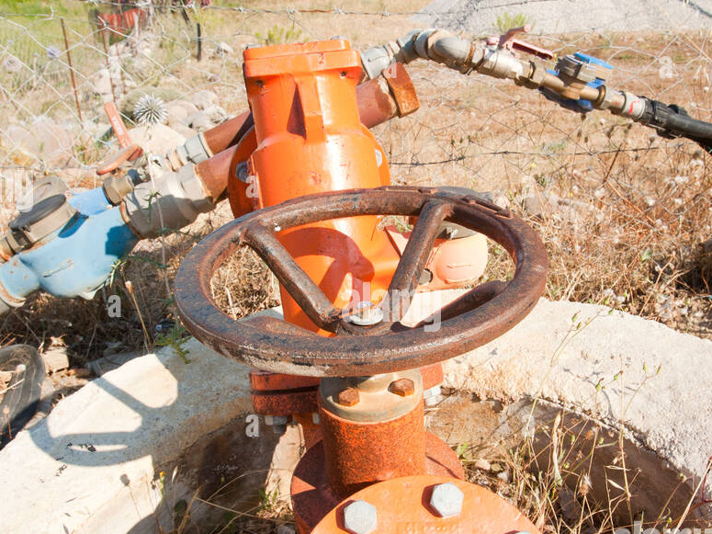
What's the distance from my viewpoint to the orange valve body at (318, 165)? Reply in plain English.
73.0 centimeters, roughly.
